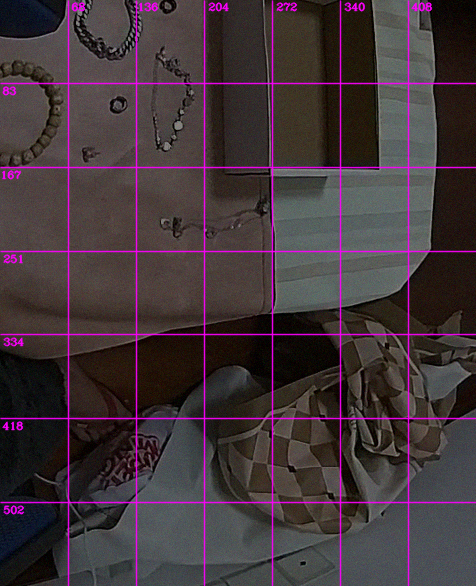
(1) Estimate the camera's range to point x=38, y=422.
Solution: 18 inches
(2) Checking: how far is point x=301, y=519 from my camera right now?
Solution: 32 inches
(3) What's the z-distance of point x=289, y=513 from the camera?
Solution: 32 inches
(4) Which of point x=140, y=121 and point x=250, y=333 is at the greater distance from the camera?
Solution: point x=250, y=333
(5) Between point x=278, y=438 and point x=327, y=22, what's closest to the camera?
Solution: point x=327, y=22
